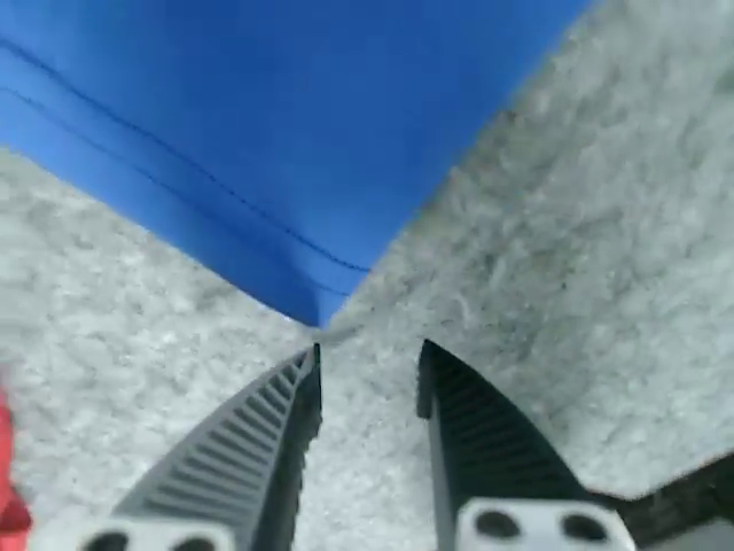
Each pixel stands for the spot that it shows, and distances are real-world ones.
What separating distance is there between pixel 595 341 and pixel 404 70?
0.118 metres

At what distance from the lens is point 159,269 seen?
133 millimetres

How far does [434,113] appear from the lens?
0.369 feet

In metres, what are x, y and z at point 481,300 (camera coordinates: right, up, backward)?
(0.037, -0.008, -0.156)

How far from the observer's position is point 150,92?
0.107 m

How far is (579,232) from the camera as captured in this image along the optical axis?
0.140 metres

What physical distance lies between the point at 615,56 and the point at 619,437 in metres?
0.171

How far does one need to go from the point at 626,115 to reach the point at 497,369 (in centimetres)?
9.5

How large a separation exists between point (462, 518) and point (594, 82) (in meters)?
0.090

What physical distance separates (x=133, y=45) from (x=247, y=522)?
8.8cm

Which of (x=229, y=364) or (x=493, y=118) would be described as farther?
(x=229, y=364)

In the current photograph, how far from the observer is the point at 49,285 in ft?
0.439

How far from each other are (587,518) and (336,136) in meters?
0.085

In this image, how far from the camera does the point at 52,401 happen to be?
0.543 ft

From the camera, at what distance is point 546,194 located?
13.0 centimetres

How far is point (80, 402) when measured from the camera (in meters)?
0.167

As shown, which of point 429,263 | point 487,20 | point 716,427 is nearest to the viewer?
point 487,20

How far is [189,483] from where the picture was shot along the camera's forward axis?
8.5 cm

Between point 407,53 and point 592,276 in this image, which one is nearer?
point 407,53

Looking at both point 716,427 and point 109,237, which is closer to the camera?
point 109,237

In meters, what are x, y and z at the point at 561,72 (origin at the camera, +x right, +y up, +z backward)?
(0.042, 0.041, -0.108)

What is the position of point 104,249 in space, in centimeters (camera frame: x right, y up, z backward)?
(-6.2, 0.6, -12.8)

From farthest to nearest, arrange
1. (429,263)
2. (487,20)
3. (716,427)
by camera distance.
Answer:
(716,427), (429,263), (487,20)
